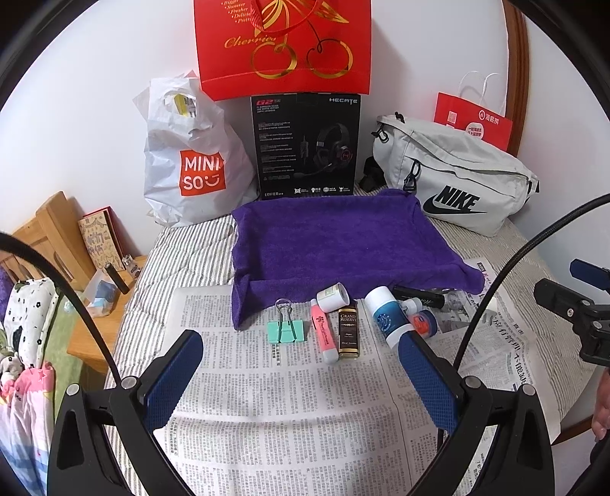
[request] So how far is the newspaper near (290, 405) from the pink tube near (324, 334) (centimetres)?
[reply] 9.1
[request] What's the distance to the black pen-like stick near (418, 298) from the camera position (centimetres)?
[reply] 28.8
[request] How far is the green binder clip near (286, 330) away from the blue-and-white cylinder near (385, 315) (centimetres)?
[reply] 11.7
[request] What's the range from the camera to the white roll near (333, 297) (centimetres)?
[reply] 27.7
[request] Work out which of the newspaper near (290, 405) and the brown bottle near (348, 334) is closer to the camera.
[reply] newspaper
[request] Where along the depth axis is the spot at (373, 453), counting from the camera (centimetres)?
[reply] 16.5
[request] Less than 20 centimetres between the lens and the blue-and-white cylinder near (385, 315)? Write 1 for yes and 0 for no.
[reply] 0
